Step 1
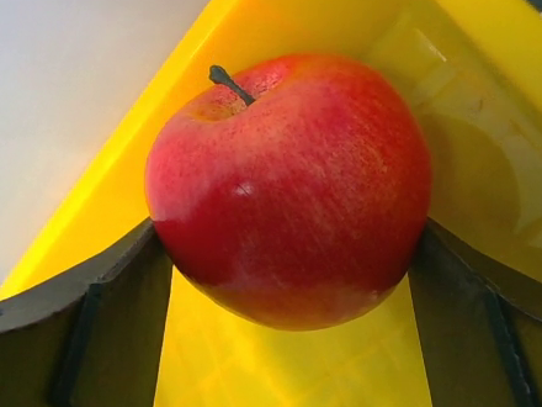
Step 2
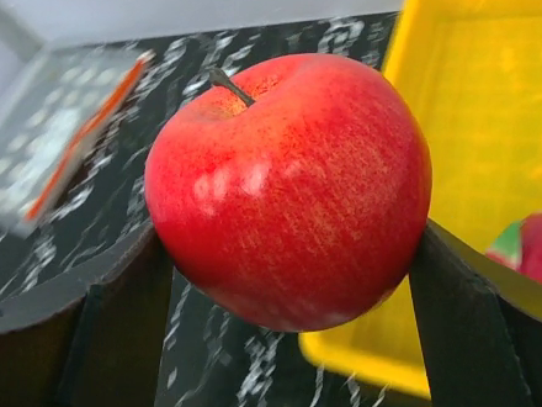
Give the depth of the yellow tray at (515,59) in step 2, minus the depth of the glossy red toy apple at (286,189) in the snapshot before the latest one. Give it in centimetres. 32.7 cm
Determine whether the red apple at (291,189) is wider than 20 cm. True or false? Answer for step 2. False
